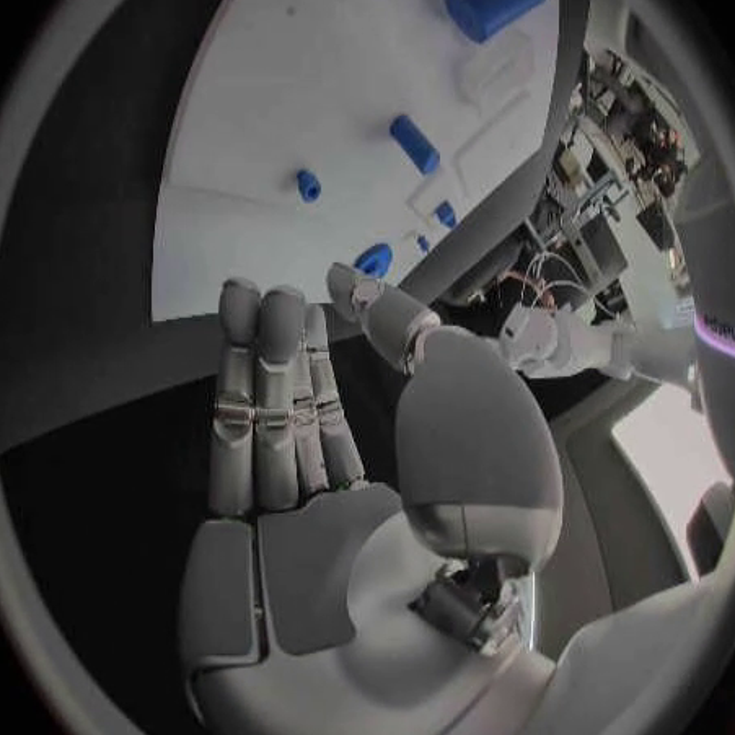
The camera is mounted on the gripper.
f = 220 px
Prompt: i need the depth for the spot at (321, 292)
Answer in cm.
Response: 27.7 cm from the camera.

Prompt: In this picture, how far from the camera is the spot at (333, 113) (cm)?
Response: Its depth is about 9.9 cm.

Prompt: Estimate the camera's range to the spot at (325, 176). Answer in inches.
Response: Looks like 5.5 in.

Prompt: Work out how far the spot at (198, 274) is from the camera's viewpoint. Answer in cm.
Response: Its depth is about 13.3 cm.

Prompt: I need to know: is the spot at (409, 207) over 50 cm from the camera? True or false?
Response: false

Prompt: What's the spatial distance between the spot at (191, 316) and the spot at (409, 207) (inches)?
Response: About 9.9 in.

